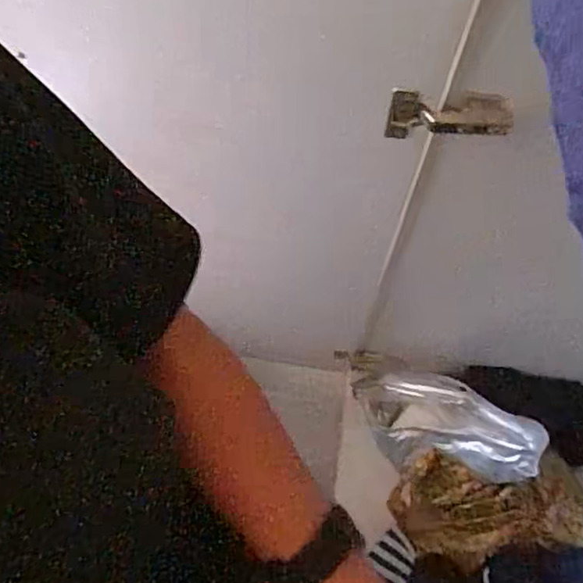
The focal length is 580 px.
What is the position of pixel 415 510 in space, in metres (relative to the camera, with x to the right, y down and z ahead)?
(0.223, 0.384, 1.077)

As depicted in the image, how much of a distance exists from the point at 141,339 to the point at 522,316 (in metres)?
0.81

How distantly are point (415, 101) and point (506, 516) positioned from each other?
0.82 meters

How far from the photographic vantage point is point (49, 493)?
34.8cm

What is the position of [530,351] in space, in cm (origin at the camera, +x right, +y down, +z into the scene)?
(43.0, 10.3, 104.4)

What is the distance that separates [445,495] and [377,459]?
0.14 meters

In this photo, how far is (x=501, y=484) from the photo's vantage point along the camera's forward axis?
3.389 feet

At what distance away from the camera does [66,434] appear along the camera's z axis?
352mm

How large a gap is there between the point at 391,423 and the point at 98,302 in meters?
0.90

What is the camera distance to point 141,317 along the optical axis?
0.35m

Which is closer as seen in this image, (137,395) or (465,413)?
(137,395)

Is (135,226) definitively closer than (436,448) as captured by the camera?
Yes

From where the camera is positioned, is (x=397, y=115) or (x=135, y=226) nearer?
(x=135, y=226)

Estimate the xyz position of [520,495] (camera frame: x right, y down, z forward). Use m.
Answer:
(0.393, 0.343, 1.020)

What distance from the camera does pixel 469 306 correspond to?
1.01m

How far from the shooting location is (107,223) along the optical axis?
322 millimetres

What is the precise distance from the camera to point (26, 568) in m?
0.34

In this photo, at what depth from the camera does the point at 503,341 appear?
1.05 metres

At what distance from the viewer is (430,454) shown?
1070 millimetres

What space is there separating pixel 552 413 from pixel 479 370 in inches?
6.02

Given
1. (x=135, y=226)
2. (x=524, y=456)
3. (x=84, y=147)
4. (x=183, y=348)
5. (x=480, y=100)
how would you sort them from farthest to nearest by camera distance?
(x=524, y=456) > (x=480, y=100) > (x=183, y=348) > (x=135, y=226) > (x=84, y=147)

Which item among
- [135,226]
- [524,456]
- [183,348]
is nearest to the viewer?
[135,226]

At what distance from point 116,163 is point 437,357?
0.93 m
